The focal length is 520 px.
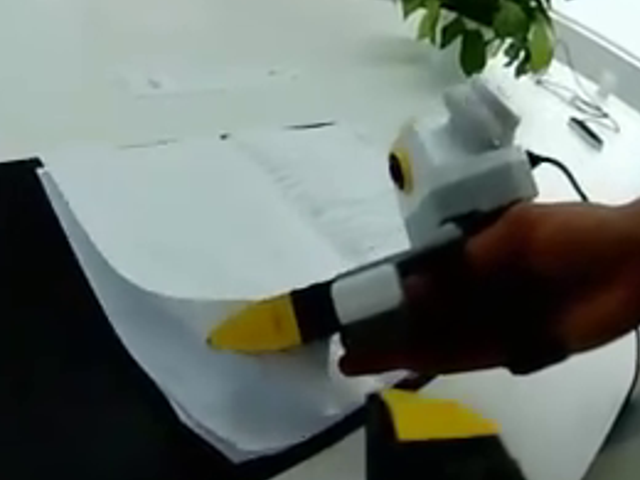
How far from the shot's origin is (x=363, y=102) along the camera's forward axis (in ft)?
2.444

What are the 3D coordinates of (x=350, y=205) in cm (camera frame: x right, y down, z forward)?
(2.9, -3.1, 48.3)

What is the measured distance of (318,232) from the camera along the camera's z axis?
17.17 inches

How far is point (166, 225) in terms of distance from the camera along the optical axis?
1.261 feet

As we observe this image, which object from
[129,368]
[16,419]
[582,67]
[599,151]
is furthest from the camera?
[582,67]

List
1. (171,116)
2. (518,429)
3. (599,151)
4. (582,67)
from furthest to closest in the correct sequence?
(582,67), (599,151), (171,116), (518,429)

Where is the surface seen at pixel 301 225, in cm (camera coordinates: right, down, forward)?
(-1.5, -1.2, 43.5)

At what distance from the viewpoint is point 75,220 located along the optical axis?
355 millimetres

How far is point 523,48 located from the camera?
1025mm

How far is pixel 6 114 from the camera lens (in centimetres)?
43.1

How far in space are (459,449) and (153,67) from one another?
25.03 inches

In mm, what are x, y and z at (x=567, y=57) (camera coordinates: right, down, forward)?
(1298, -810, 2285)

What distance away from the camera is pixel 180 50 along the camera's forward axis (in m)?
0.697

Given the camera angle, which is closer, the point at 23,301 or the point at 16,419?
the point at 16,419

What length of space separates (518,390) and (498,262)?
0.192 metres

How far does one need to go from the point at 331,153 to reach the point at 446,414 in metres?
0.471

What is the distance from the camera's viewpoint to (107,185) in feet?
1.305

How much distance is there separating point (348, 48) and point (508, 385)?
768 mm

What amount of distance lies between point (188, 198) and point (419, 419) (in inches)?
13.70

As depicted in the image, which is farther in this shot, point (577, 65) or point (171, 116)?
point (577, 65)

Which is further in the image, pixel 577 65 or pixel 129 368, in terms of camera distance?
pixel 577 65

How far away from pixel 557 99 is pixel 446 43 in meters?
0.507

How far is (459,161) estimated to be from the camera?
0.258m
